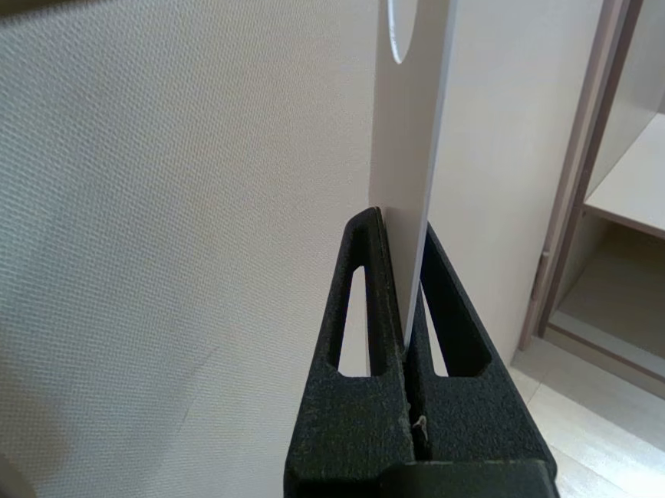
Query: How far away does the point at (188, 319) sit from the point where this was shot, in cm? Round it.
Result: 23
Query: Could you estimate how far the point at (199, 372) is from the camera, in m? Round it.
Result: 0.25
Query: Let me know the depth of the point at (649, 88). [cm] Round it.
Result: 96
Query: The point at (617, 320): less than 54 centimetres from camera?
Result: no
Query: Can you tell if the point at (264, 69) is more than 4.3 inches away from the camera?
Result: yes
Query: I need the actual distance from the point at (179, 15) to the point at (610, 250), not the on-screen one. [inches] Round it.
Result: 53
